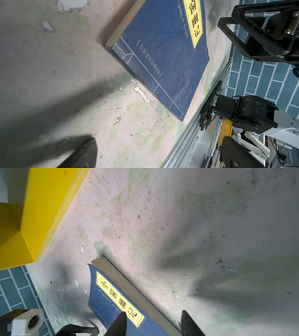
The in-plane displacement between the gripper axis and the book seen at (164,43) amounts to 0.3 inches right and 2.0 inches up.
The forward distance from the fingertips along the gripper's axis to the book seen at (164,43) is 2.5 inches.
